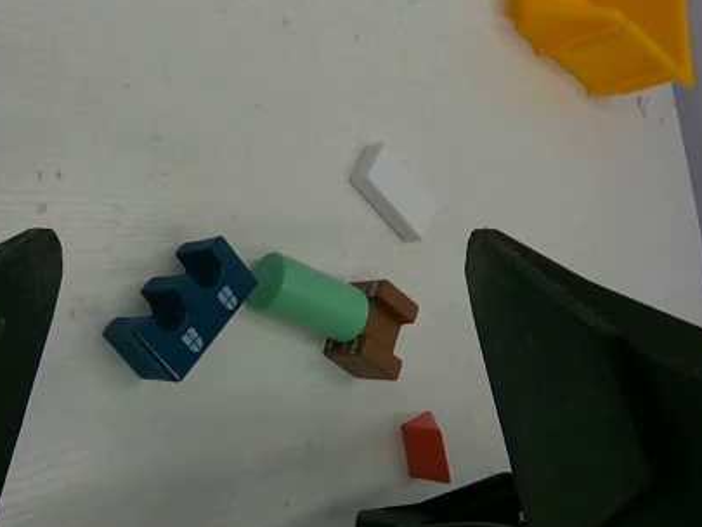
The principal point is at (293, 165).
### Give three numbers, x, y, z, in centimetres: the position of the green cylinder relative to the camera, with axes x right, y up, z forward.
(0.1, -6.1, 32.1)

